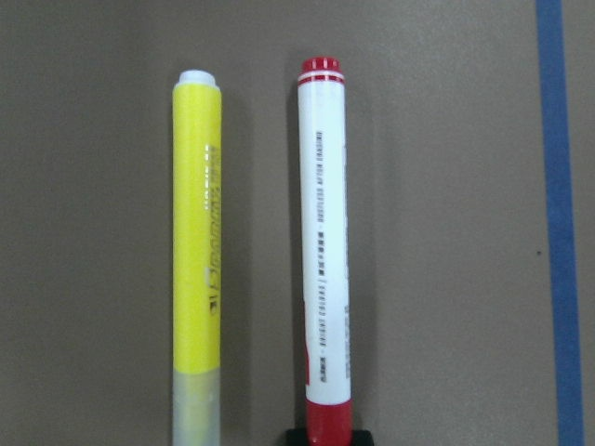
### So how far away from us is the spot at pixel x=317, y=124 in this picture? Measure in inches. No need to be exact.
Approximately 5 inches

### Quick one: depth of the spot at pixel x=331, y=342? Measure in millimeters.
Approximately 137 millimeters

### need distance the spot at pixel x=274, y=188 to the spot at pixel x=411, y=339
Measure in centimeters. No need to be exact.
Approximately 7 centimeters

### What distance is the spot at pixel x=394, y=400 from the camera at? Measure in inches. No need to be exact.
Approximately 6 inches

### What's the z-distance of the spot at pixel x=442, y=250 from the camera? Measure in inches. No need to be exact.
Approximately 6 inches

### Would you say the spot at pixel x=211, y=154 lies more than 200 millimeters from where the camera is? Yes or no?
No

